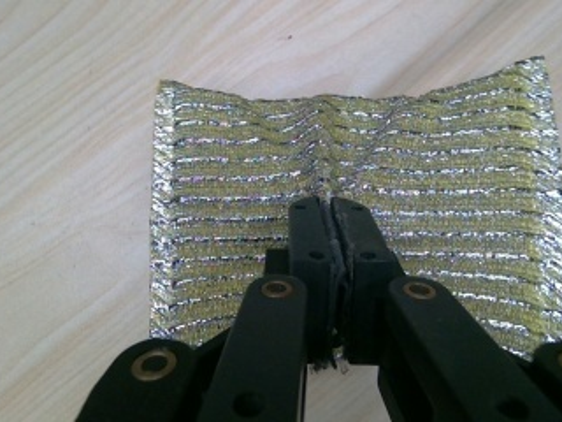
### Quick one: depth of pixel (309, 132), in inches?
5.9

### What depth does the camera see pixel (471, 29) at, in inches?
6.2

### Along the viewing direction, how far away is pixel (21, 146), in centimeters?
17.4

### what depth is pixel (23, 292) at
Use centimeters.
16.4

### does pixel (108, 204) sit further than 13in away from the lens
no

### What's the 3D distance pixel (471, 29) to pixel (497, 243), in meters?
0.095

